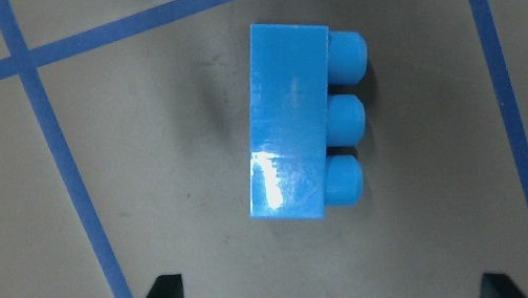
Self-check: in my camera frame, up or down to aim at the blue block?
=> up
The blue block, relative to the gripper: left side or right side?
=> left
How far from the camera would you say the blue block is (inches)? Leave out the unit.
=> 9.2
